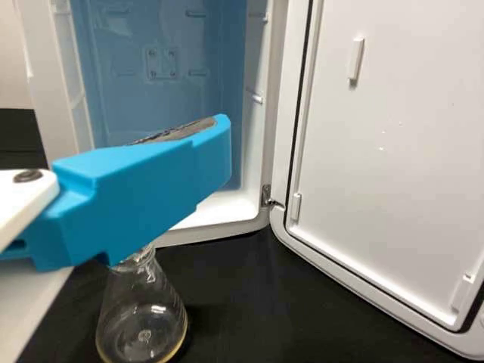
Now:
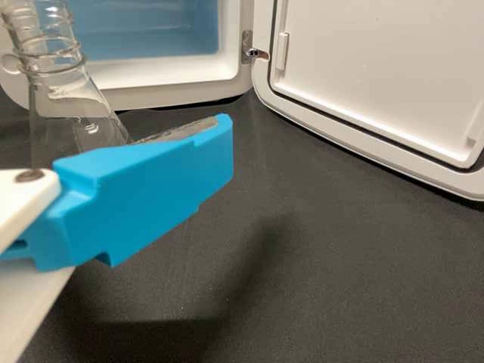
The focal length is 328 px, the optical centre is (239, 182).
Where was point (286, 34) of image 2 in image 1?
[299, 195]
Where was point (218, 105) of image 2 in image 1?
[241, 238]
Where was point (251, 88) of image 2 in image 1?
[269, 225]
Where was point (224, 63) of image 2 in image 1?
[246, 200]
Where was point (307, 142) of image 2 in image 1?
[319, 283]
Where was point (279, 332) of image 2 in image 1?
out of view
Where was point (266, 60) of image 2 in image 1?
[282, 209]
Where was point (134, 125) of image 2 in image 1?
[171, 262]
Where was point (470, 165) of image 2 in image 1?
[457, 329]
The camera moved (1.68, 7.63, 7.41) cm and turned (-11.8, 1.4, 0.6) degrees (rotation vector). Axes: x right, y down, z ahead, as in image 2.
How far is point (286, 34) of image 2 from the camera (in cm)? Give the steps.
Match in image 1: (299, 195)
Lens distortion: small
Without the rotation = (299, 195) rotated by (11.8, -1.4, -0.6) degrees = (291, 126)
Parallax in y = 126 − 34 = 92 px
Pixels from centre = 126 − 182 = -56 px
Depth = (focal length × move down − pixels from centre × move ahead) ÷ parallax = (328 × 7.63 − (-56) × 7.41) ÷ 92 = (2502.64 − (-414.96)) ÷ 92 = 2917.6 ÷ 92 = 31.7 cm
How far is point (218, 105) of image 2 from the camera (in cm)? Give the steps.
Match in image 1: (241, 238)
Lens distortion: small
Without the rotation = (241, 238) rotated by (11.8, -1.4, -0.6) degrees = (233, 170)
Parallax in y = 170 − 105 = 65 px
Pixels from centre = 170 − 182 = -12 px
Depth = (focal length × move down − pixels from centre × move ahead) ÷ parallax = (328 × 7.63 − (-12) × 7.41) ÷ 65 = (2502.64 − (-88.92)) ÷ 65 = 2591.56 ÷ 65 = 39.9 cm
